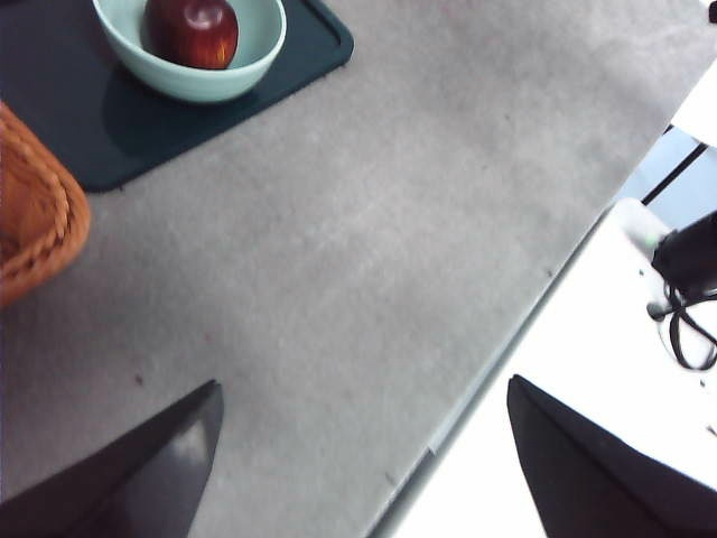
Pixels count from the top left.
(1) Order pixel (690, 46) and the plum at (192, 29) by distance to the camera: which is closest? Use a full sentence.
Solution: Of pixel (690, 46) and the plum at (192, 29), the lower depth value goes to the plum at (192, 29).
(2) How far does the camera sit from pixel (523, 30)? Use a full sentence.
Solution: From the viewpoint of this photo, pixel (523, 30) is 55.5 cm away.
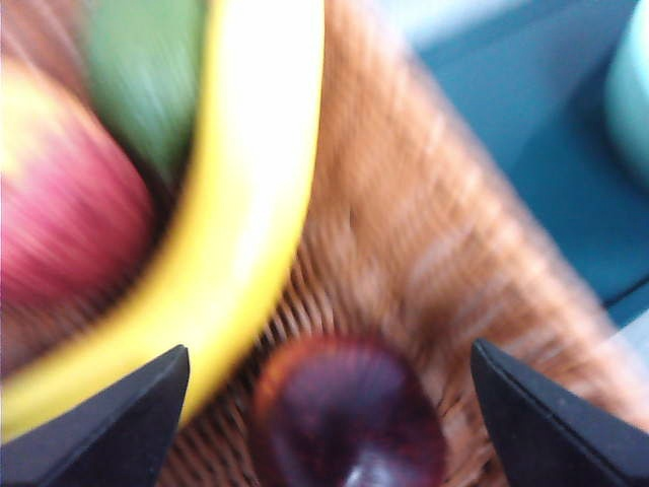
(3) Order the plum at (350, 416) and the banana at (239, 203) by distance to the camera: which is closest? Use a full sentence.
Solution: Of the plum at (350, 416) and the banana at (239, 203), the lower depth value goes to the plum.
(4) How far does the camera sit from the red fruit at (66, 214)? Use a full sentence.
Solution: From the viewpoint of this photo, the red fruit at (66, 214) is 14.3 cm away.
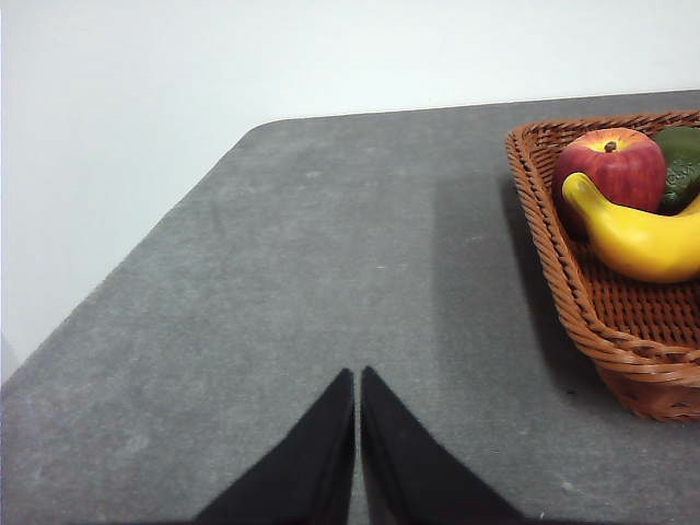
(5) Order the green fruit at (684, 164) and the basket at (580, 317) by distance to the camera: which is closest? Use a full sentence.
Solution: Of the green fruit at (684, 164) and the basket at (580, 317), the lower depth value goes to the basket.
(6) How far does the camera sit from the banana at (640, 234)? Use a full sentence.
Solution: From the viewpoint of this photo, the banana at (640, 234) is 27.7 cm away.
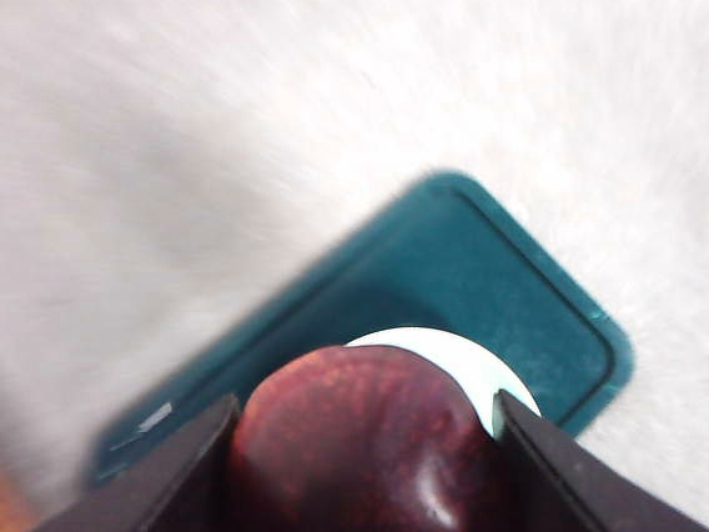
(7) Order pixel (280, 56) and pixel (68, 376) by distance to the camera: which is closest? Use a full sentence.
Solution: Of pixel (280, 56) and pixel (68, 376), the lower depth value goes to pixel (68, 376).
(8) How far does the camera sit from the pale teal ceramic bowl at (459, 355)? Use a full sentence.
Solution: From the viewpoint of this photo, the pale teal ceramic bowl at (459, 355) is 27.8 cm away.
